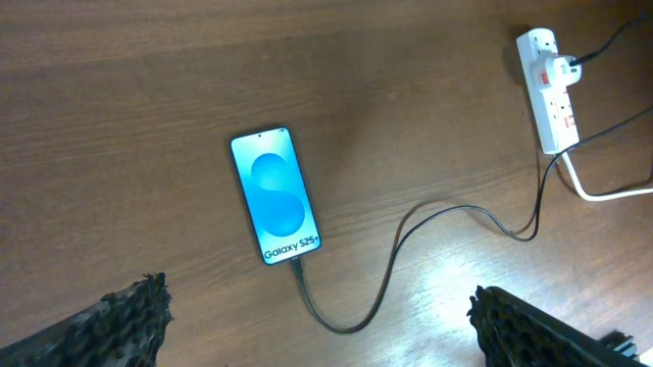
Are the camera and point [220, 241] separated by more than 90 cm?
no

Give me the depth of point [348, 160].
approx. 44.4 cm

Estimate the extra distance from the camera to point [187, 33] compared with point [33, 289].
approx. 6.3 cm

At what distance from the camera does point [189, 295] appear?
approx. 37.2 cm

Quick check: how far is point [33, 289] from point [242, 46]?
approx. 34.5 cm

Looking at this photo, what's the depth of point [242, 46]?
approx. 41.1 cm

What's the depth of point [309, 23] in this frame?
approx. 44.0 cm

